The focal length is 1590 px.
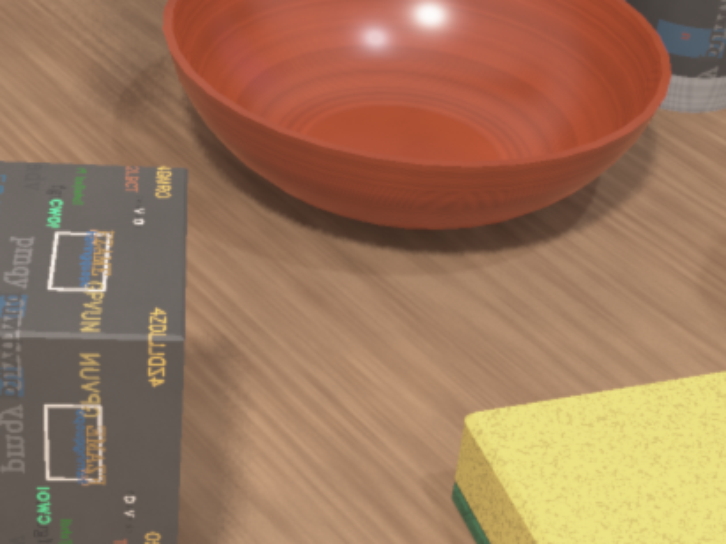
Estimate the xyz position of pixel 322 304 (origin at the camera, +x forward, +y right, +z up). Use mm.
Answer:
(487, -12, -10)

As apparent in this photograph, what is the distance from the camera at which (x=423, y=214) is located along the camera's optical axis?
1.588 ft

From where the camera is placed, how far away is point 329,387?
455 millimetres

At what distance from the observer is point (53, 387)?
1.017 feet

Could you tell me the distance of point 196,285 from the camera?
0.49 m

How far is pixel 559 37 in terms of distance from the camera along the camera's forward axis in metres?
0.58

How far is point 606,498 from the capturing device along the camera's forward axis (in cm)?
38.3

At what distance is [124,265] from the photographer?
323 millimetres

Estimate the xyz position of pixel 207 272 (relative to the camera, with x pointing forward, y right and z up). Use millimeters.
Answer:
(495, -48, 0)

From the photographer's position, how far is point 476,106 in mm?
586

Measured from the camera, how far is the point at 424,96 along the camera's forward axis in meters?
0.59
